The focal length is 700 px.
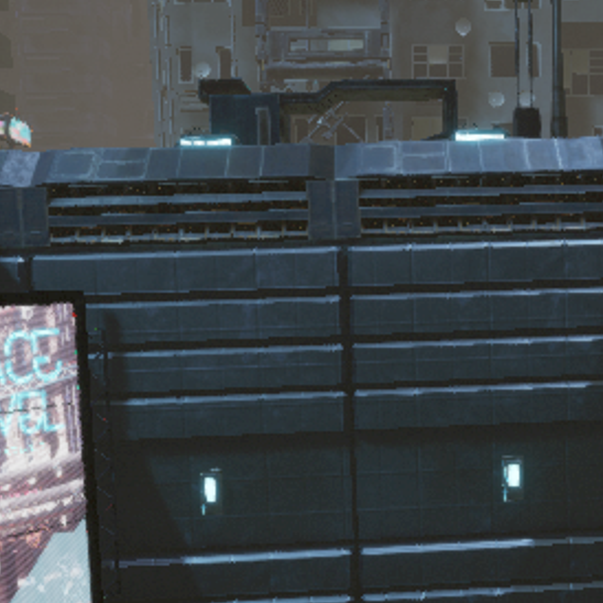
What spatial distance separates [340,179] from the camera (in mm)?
14028

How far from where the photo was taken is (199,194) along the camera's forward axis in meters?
14.5

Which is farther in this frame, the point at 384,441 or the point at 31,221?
the point at 31,221

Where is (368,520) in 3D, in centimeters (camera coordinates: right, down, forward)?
(142, 442, 1408)

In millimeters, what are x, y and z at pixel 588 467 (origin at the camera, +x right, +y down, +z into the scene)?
(5852, 3392, 13432)

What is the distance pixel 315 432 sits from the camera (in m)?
14.0

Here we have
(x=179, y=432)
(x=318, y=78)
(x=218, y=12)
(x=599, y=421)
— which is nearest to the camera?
(x=599, y=421)

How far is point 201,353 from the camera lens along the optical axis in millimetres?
14216

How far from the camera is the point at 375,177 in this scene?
14.0 meters

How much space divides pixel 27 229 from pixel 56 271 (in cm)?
110

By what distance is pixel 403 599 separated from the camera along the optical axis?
13.8 meters

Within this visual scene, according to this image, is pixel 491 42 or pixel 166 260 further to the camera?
pixel 491 42

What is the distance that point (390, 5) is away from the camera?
85.0 ft

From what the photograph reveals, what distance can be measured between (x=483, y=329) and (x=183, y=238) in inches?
241

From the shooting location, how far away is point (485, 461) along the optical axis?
45.0 feet

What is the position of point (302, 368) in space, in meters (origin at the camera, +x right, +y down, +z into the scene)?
(0.12, 1.32, 13.94)

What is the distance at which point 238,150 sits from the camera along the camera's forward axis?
14835 millimetres

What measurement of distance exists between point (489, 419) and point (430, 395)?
1280 mm

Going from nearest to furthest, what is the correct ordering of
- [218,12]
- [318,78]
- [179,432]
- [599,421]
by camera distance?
[599,421] → [179,432] → [318,78] → [218,12]

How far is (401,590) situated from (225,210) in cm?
843

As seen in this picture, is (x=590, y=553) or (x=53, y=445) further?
(x=53, y=445)

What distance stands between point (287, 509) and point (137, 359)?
13.6ft

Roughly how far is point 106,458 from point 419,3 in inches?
832
